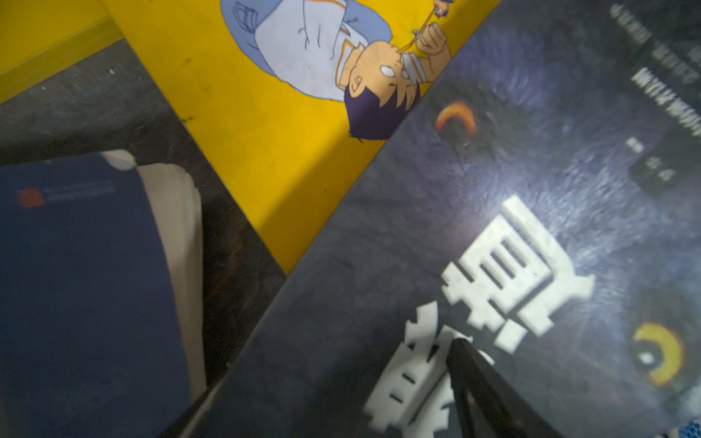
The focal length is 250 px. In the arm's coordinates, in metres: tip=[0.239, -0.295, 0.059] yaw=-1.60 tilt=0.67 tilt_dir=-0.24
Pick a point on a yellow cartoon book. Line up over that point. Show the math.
Yellow cartoon book: pixel (290, 83)
Going straight down, the gripper lands at: (352, 358)
Error right in the image ≈ -0.026 m
Error up in the image ≈ 0.093 m
Image right, in the arm's axes = (cos(yaw), sin(yaw)) = (cos(-1.60), sin(-1.60)) = (-0.029, -1.000)
Image up, in the arm's axes = (-sin(yaw), cos(yaw)) = (1.000, -0.029)
Move = error right × image right + error up × image up = -0.026 × (-0.029, -1.000) + 0.093 × (1.000, -0.029) = (0.094, 0.023) m
Goal = tip + move = (0.239, -0.295) + (0.094, 0.023) = (0.333, -0.272) m
Length of the move = √(0.094² + 0.023²) = 0.097 m
Lined up before the move (within 0.02 m)? 0.097 ≥ 0.02, so no
